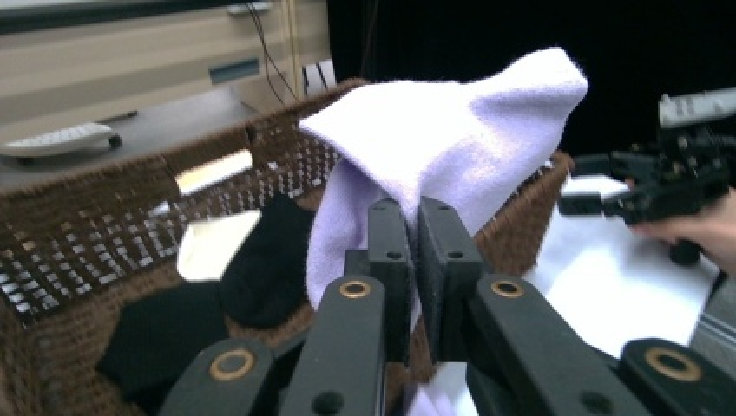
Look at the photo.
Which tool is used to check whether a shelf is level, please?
A spirit level

Give an estimate of the distance between the point at (282, 158) and the black socks at (259, 260). (Unit: centimetres)
13.0 cm.

Checking: how far is the point at (214, 248) from my camera right now in centimetres?
35.3 cm.

Does the point at (231, 274) fall at a range of less than 80 cm from the camera?
Yes.

The black socks at (259, 260) or the point at (282, 158), which one's closer?
The black socks at (259, 260).

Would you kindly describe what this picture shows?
A black gripper holds a pale lavender cloth by a brown woven basket with dark and cream fabric items inside, while a hand and another dark device are visible at the right.

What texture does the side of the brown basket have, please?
The side of the basket has a woven texture with small gaps in it.

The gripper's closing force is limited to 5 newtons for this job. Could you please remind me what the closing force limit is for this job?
The closing force limit is 5 newtons.

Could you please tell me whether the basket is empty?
No, there are some dark and pale cloth items in the basket.

